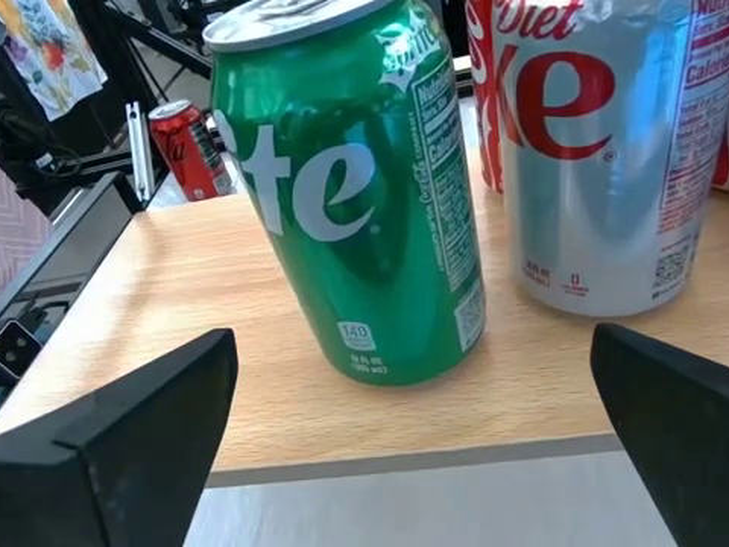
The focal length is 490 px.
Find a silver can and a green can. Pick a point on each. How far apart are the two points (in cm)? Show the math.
Silver can: pixel (599, 152), depth: about 14.0 cm
Green can: pixel (347, 198), depth: about 12.3 cm
Difference in the image plane: about 7.3 cm
Depth difference = 14.0 - 12.3 = 1.7 cm
Straight-line distance = sqrt(difference in the image plane^2 + depth difference^2) = sqrt(7.3^2 + 1.7^2) = 7.5 cm
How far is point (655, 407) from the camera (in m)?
0.09
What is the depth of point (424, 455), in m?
0.16
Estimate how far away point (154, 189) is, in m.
0.72
